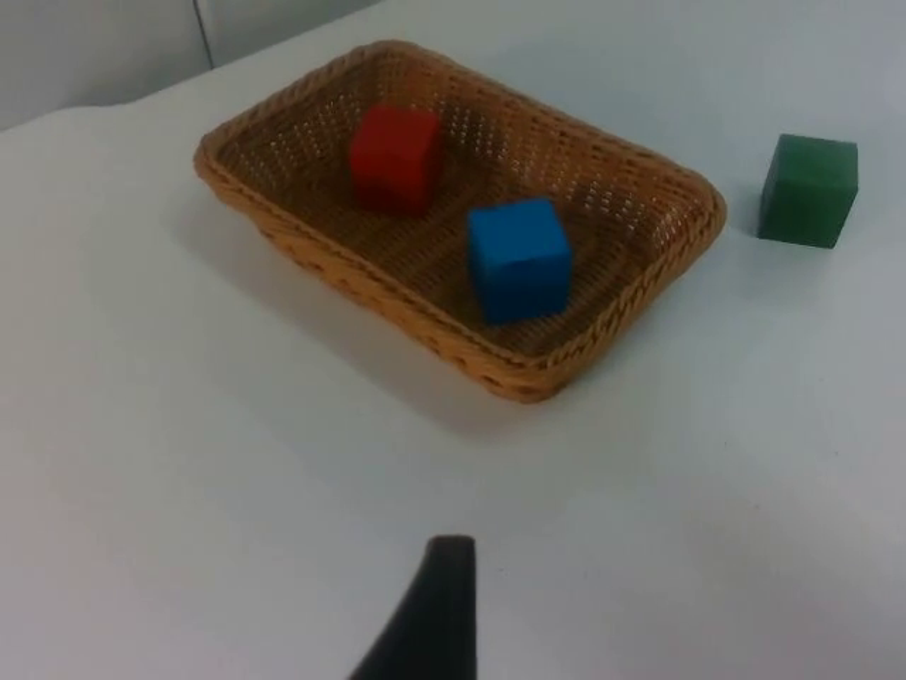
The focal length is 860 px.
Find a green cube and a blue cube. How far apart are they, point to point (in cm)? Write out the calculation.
Green cube: pixel (807, 189), depth ≈ 54.4 cm
Blue cube: pixel (520, 258), depth ≈ 48.6 cm
Difference across the image ≈ 18.9 cm
Depth difference = 54.4 − 48.6 = 5.8 cm
Total distance = √(difference across the image² + depth difference²) = √(18.9² + 5.8²) = 19.8 cm
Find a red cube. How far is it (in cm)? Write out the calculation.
Location: (394, 157)
Opposite edges: (388, 212), (400, 107)
Size in the image = √((400 − 388)² + (212 − 107)²) = 106 px
True size ≈ 6.9 cm
Depth = focal length × true size ÷ size in the image = 860 × 6.9 ÷ 106 = 56.0 cm
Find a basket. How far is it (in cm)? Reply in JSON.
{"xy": [496, 371], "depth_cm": 44.0}
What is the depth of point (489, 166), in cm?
61.0
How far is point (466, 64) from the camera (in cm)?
72.9
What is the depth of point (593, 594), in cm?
42.1
